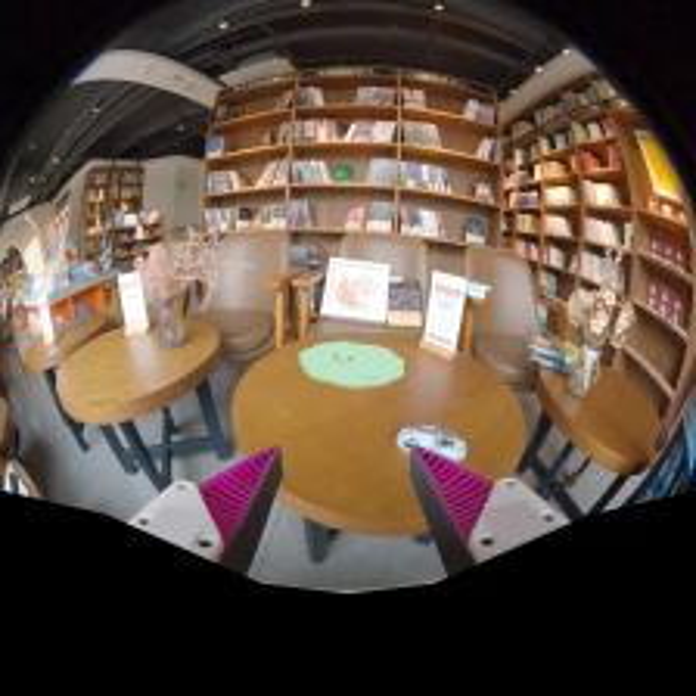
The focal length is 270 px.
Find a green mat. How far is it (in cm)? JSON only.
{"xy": [352, 365], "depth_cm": 63.9}
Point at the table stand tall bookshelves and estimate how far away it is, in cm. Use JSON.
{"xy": [349, 163], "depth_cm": 201.6}
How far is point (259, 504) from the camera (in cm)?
10.2
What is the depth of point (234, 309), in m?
1.348
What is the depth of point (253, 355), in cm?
104.0
